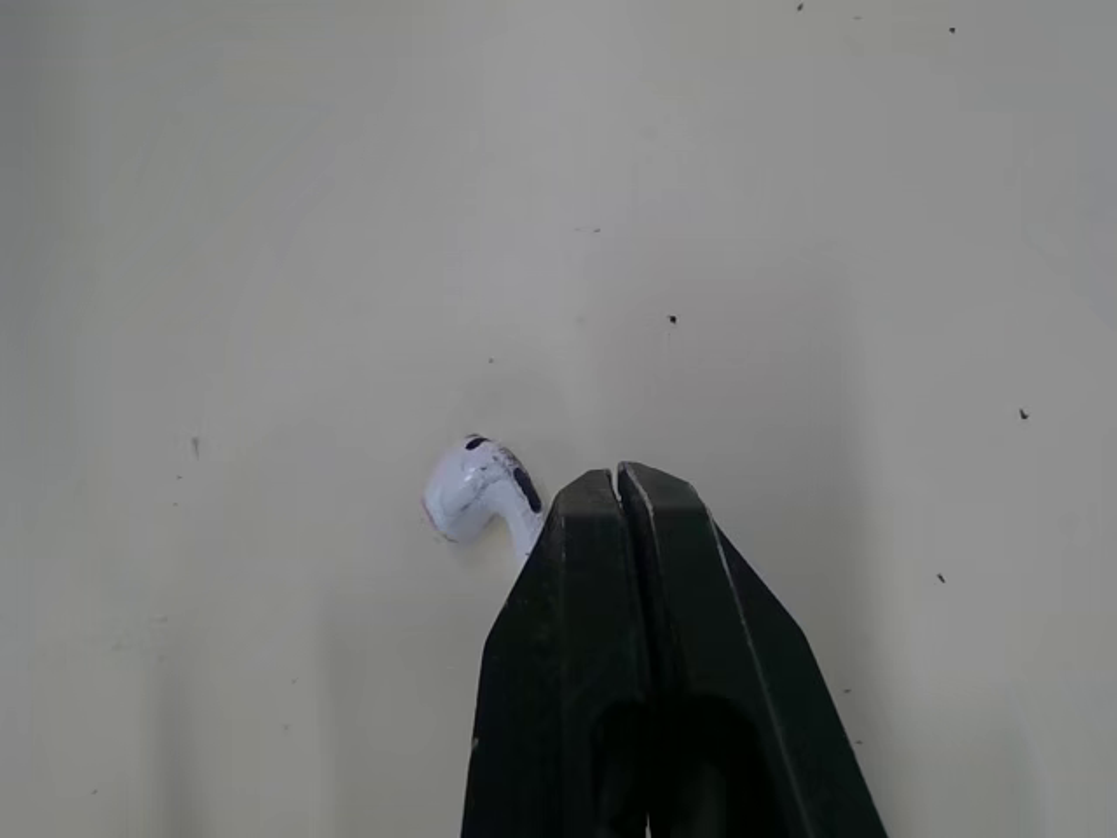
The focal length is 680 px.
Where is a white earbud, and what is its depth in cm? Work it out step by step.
Position in the image: (479, 480)
Edge pixels: (468, 542), (509, 451)
Size in pixels = √((509 - 468)² + (542 - 451)²) = 100 px
Actual size ≈ 1.7 cm
Depth = focal length · actual size / size in pixels = 680 · 1.7 / 100 = 11.6 cm
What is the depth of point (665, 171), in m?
0.127
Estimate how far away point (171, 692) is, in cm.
12.0
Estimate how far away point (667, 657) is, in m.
0.062
